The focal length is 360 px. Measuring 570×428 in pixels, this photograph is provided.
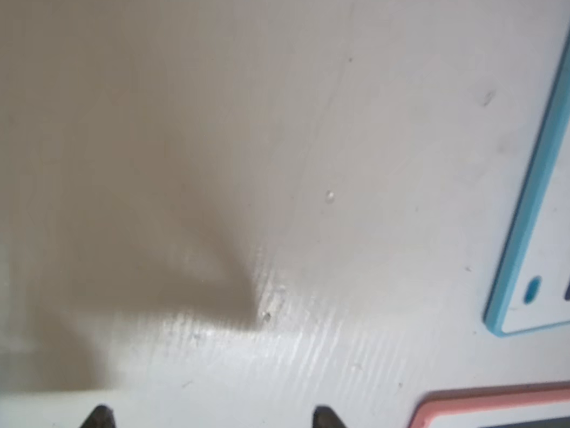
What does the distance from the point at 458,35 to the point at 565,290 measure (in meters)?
0.109

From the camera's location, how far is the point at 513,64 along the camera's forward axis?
12.2 cm

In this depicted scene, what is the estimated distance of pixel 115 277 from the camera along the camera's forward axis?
0.089 meters

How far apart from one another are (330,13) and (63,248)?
8.5cm

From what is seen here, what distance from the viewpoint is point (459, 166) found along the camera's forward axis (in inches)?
4.94

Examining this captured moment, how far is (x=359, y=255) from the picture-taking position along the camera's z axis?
121 mm

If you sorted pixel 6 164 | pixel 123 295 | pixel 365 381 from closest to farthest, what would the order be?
pixel 6 164 → pixel 123 295 → pixel 365 381

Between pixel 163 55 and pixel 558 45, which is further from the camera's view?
pixel 558 45

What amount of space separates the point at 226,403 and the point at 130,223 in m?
0.068

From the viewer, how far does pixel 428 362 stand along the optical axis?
15.3 centimetres

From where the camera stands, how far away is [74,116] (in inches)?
2.90

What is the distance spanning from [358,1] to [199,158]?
2.07 inches

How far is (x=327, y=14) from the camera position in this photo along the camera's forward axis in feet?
0.304

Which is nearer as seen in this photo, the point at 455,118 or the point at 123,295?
the point at 123,295

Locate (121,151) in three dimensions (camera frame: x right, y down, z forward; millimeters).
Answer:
(-39, -14, 80)

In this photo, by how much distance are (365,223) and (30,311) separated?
0.098 meters

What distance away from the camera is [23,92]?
68mm

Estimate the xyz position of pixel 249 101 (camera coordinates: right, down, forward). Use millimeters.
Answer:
(-10, -26, 91)

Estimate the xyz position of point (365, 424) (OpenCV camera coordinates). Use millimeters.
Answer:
(30, 79, 152)

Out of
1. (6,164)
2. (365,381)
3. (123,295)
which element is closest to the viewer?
(6,164)

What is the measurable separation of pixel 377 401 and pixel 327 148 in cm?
9.9

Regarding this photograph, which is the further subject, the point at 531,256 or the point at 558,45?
the point at 531,256

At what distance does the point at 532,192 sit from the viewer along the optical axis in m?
0.139
